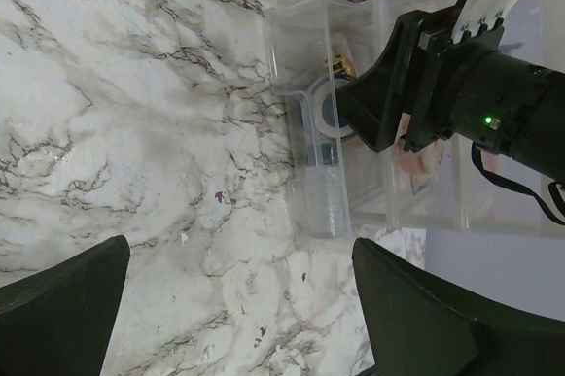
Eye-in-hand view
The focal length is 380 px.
Are the gripper fingertips closer than 0.09 meters to the organizer @ column 324, row 204?
Answer: No.
